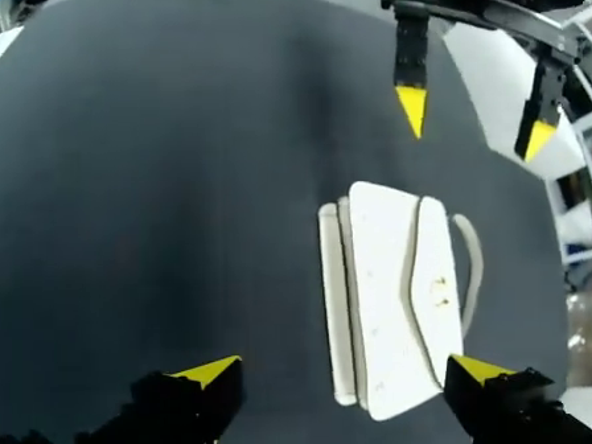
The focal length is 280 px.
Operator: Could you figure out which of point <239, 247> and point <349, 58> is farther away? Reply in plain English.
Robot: Probably point <349, 58>.
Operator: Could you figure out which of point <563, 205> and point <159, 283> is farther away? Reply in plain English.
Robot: Probably point <563, 205>.
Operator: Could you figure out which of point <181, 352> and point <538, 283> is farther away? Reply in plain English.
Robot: Probably point <538, 283>.
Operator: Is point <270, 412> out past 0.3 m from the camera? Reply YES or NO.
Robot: NO
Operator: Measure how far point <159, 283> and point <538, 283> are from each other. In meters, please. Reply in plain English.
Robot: About 0.620 m.
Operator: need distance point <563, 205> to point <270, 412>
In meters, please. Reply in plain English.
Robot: About 2.789 m.
